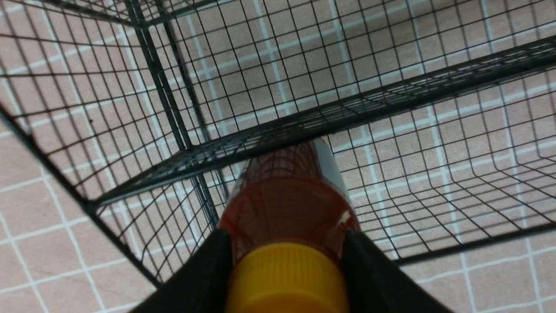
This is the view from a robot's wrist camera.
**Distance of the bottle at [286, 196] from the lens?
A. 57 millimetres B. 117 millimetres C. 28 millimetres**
B. 117 millimetres

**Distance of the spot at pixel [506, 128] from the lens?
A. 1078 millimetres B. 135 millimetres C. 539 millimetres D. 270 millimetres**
D. 270 millimetres

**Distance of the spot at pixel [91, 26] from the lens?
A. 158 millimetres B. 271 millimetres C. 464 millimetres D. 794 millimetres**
B. 271 millimetres

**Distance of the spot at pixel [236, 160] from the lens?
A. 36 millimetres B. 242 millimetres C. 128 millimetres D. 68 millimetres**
C. 128 millimetres

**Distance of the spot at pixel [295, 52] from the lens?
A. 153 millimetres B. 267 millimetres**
B. 267 millimetres

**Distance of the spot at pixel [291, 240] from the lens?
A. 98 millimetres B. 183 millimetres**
A. 98 millimetres

